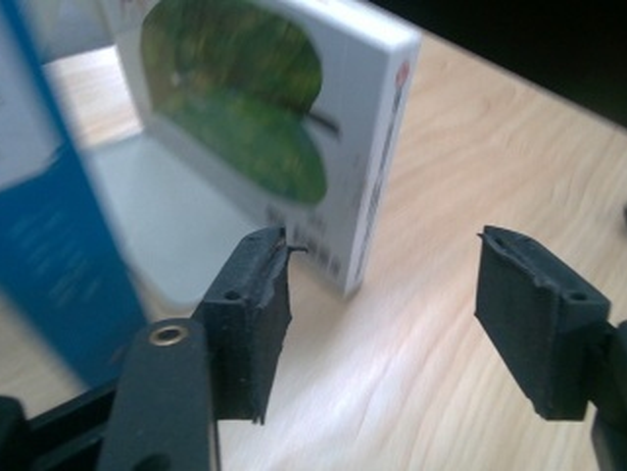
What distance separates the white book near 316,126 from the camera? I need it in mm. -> 162 mm.
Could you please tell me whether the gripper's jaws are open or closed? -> Open, holding nothing
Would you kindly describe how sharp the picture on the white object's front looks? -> Blurry and out of focus
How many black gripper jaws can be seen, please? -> There are two black gripper jaws in view.
